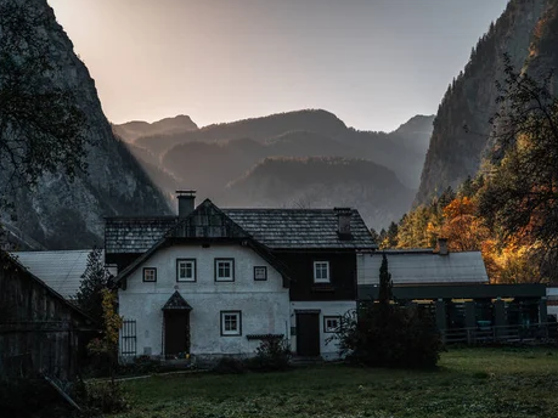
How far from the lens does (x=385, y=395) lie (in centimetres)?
2395

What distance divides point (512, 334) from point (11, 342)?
3924cm

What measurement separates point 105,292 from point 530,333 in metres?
33.8

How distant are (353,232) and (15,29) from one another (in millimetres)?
31172

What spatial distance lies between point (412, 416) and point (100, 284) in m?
27.9

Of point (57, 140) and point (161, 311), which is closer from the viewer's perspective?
point (57, 140)

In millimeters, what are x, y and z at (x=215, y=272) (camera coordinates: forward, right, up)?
(40484, -3478, -3509)

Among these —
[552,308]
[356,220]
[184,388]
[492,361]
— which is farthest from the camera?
[552,308]

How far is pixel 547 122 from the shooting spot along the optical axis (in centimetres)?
2294

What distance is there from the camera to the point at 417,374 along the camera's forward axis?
3092 cm

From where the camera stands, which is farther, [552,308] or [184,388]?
[552,308]

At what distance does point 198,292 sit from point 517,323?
2779cm

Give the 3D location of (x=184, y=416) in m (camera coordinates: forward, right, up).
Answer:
(20.63, -2.66, -5.82)

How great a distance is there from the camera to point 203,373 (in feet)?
117

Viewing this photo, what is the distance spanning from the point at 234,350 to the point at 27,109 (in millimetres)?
26607

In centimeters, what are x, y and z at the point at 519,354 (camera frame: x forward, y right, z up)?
(4331, 1394, -842)

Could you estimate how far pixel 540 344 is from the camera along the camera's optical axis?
4968cm

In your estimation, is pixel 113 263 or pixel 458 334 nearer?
pixel 113 263

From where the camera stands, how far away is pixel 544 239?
75.1 ft

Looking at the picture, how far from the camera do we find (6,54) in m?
14.4

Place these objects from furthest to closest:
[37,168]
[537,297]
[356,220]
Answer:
[537,297], [356,220], [37,168]

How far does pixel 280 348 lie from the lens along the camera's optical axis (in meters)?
36.5

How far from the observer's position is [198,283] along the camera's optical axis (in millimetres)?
40231
